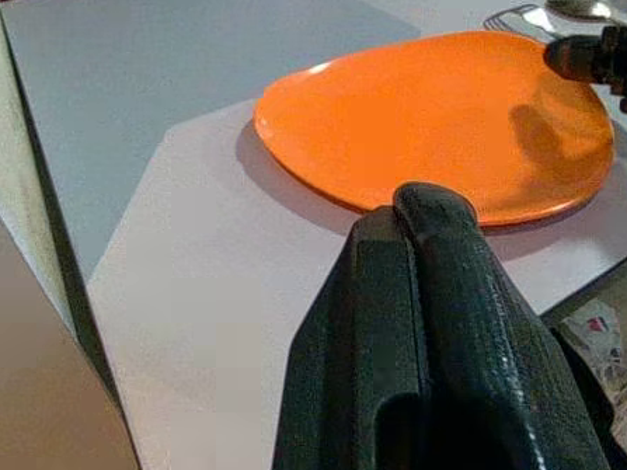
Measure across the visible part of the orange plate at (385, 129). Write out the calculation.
Physical span ≈ 22.3 cm
Edge pixels: (257, 129), (610, 129)
Apparent span = 610 − 257 = 353 px
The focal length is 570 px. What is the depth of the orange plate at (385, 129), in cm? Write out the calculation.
Depth = focal length × physical span ÷ apparent span = 570 × 22.3 ÷ 353 = 36.0 cm
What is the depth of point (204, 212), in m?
0.33
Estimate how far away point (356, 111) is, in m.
0.40
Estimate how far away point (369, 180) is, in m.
0.34
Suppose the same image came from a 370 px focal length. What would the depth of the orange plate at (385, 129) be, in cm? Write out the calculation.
Depth = focal length × physical span ÷ apparent span = 370 × 22.3 ÷ 353 = 23.4 cm
